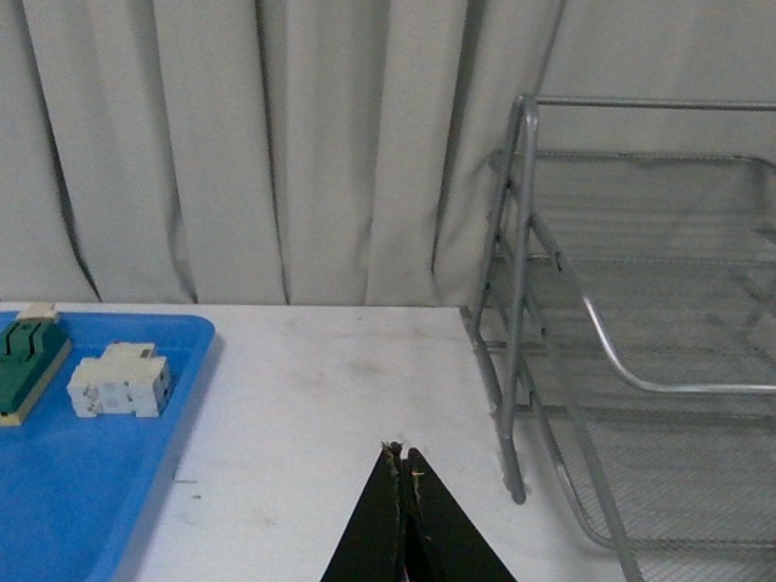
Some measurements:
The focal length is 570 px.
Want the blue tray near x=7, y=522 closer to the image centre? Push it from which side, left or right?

left

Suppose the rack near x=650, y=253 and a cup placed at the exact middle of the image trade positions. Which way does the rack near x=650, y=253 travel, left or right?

left

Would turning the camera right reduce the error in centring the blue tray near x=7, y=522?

no

